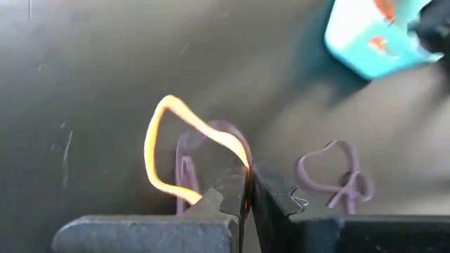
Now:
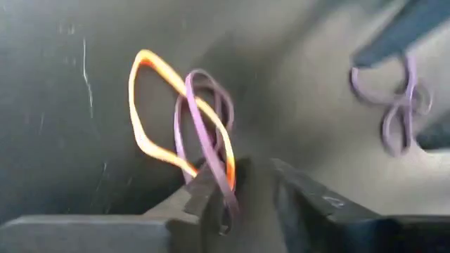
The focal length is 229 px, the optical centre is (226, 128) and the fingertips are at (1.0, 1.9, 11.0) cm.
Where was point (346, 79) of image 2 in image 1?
[293, 166]
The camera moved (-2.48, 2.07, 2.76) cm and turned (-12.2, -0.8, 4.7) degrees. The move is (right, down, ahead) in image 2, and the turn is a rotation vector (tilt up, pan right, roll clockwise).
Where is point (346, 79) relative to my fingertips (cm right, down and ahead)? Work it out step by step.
Match in image 1: (293, 166)
Lens distortion: small
Corrected for the turn = (293, 166) rotated by (12.2, 0.8, -4.7) degrees = (297, 111)
Disparity in x = 297 - 346 = -49 px
Pixels from centre = 297 - 226 = 71 px
Depth = (focal length * move right - pixels from centre * move ahead) / disparity = (229 * (-2.48) - 71 * 2.76) / (-49) = (-567.92 - 195.96) / (-49) = -763.88 / (-49) = 15.6 cm
Right of the camera = (x - centre x) * depth / focal length = (346 - 226) * 15.6 / 229 = 8.2 cm
Down from the camera = (y - centre y) * depth / focal length = (79 - 128) * 15.6 / 229 = -3.3 cm
Offset = (right, down, depth) - fingertips = (8.2, -3.3, 15.6) - (1.0, 1.9, 11.0) = (7.2, -5.2, 4.6) cm
Is that point where the fingertips would close? no
